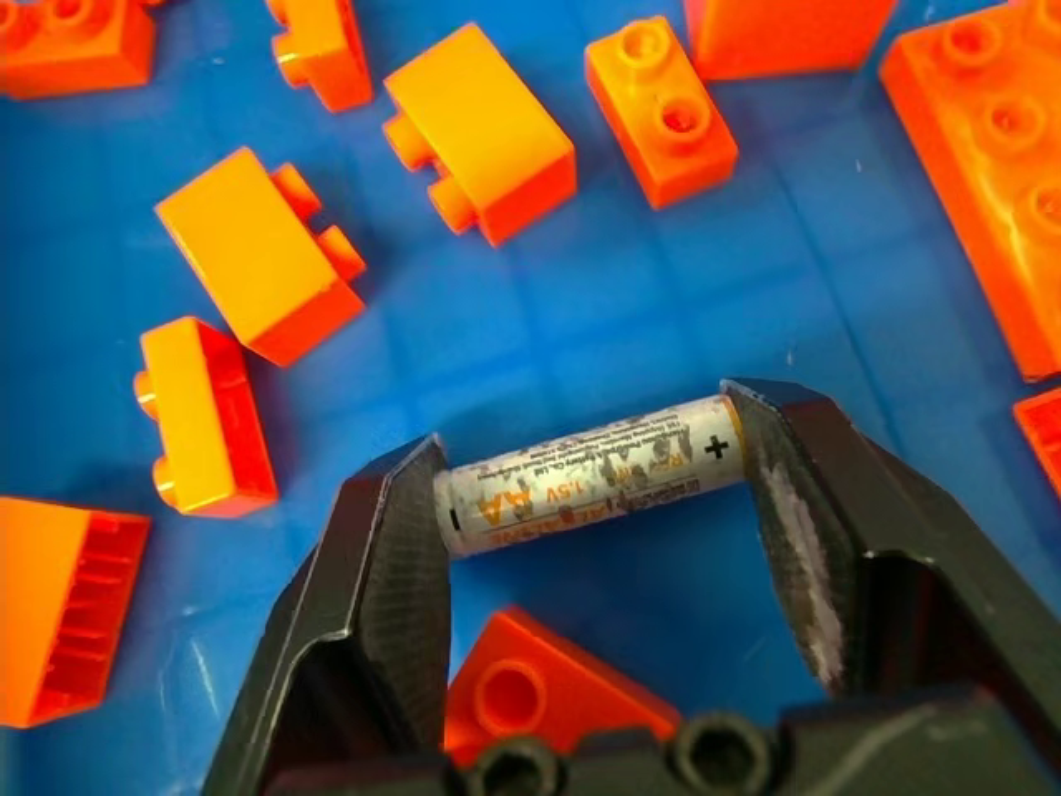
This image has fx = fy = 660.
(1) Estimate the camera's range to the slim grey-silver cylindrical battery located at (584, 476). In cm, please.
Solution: 9.6 cm.
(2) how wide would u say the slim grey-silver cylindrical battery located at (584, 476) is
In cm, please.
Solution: 1.3 cm.
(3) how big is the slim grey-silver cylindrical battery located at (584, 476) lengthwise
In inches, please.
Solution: 1.8 in.
